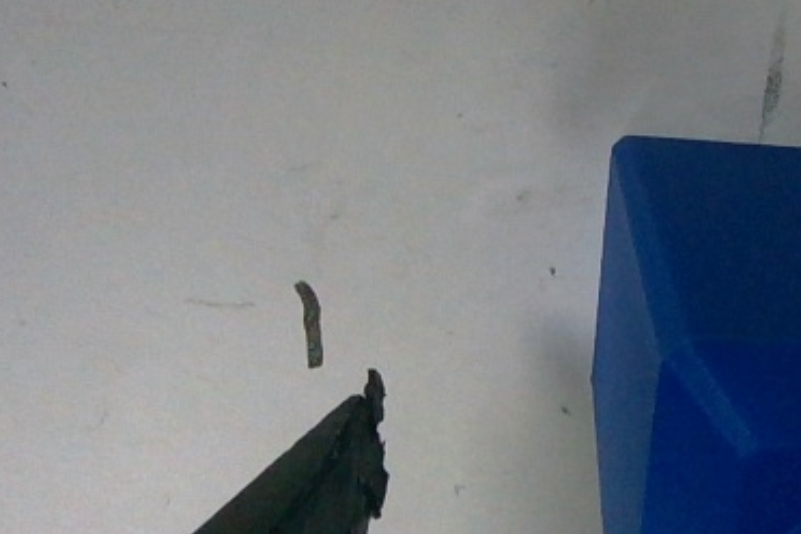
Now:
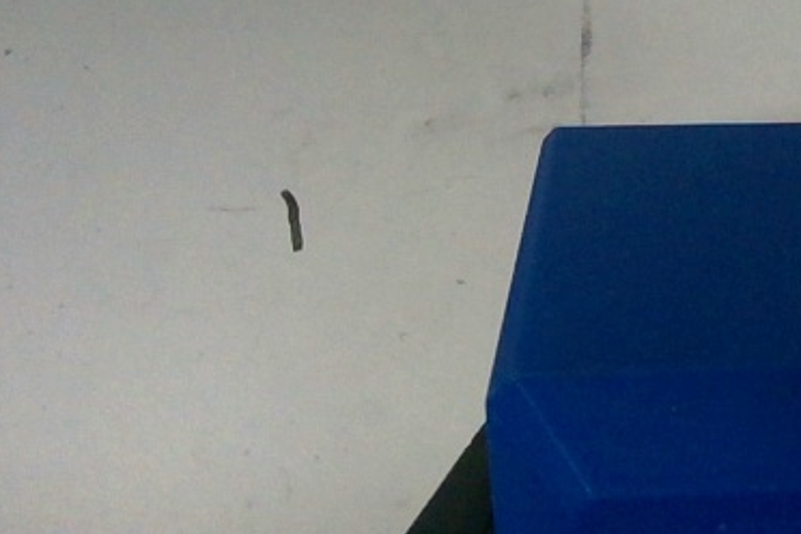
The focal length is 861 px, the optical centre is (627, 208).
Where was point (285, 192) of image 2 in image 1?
[301, 284]
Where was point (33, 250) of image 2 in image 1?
out of view
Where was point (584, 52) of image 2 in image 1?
[768, 106]
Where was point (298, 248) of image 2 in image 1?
[315, 364]
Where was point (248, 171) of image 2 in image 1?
[248, 250]
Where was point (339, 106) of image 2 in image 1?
[389, 163]
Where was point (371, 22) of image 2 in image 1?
[447, 40]
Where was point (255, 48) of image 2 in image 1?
[267, 69]
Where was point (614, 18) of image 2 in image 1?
out of view
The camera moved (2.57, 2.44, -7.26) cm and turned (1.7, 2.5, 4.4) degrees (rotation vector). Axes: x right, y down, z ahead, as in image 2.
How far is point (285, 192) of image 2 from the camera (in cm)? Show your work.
In image 1: (301, 284)
Lens distortion: small
With the camera's turn undone = (301, 284) rotated by (-1.7, -2.5, -4.4) degrees = (264, 338)
Shift in y = 338 - 192 = 146 px
Pixels from centre = 338 - 208 = 130 px
Depth = (focal length * move down - pixels from centre * move ahead) / shift = (861 * 2.44 - 130 * (-7.26)) / 146 = (2100.84 - (-943.8)) / 146 = 3044.64 / 146 = 20.9 cm
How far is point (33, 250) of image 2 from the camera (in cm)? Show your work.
In image 1: out of view, so can't triangulate
Estimated depth: about 20.1 cm
